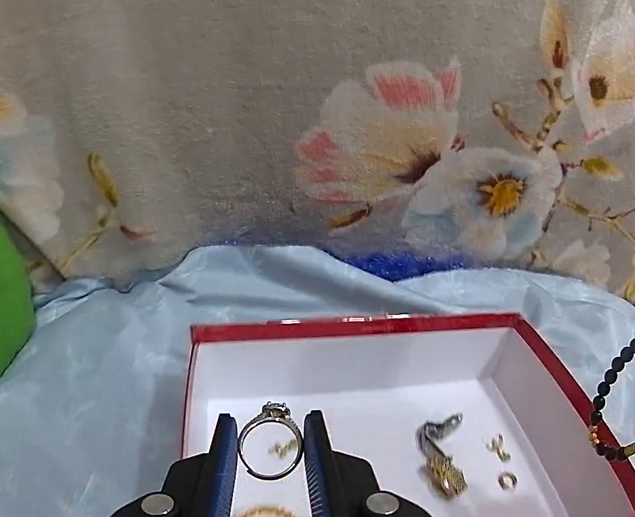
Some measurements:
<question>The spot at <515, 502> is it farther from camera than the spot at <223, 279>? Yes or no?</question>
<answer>no</answer>
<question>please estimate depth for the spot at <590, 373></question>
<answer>42.4 cm</answer>
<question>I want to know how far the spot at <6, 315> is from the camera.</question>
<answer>37.9 cm</answer>
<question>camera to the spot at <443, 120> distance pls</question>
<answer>42.8 cm</answer>
